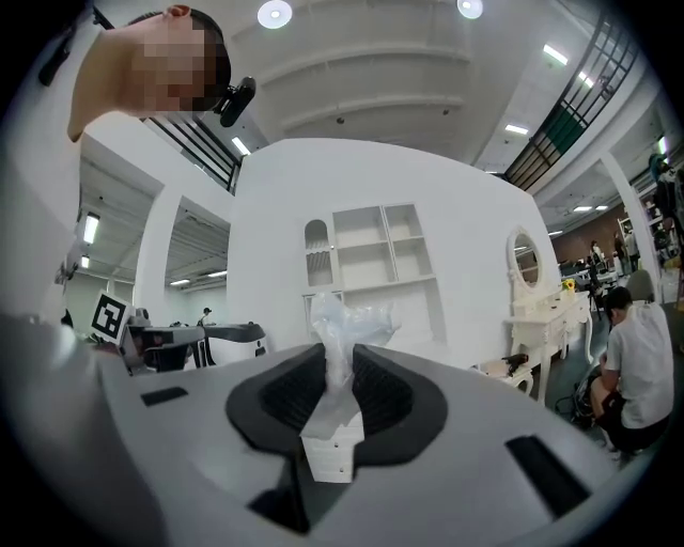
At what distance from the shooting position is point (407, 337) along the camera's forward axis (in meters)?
1.221

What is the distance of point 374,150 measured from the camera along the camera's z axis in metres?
1.688

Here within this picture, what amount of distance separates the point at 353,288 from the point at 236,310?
1.383m

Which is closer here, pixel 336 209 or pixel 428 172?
pixel 336 209

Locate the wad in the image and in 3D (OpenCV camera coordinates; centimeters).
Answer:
[344,321], at (0.1, 3.8, 11.5)

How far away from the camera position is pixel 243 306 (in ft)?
5.176

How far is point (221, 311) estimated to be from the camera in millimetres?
3903

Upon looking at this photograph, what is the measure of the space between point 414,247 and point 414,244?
7.9cm

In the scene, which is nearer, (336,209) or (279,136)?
(336,209)

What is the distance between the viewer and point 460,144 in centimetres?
340.2

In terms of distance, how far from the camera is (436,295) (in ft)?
3.607

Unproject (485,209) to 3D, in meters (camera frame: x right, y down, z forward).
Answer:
(1.515, -0.626, 1.313)

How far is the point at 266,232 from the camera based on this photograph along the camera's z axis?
66.48 inches

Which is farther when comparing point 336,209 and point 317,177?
point 317,177

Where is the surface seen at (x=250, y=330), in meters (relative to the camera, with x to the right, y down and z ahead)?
(-0.718, 0.482, 1.109)

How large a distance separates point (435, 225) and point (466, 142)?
4.743 meters

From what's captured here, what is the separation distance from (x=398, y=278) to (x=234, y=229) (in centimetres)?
202.9

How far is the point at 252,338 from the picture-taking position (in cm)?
110.0
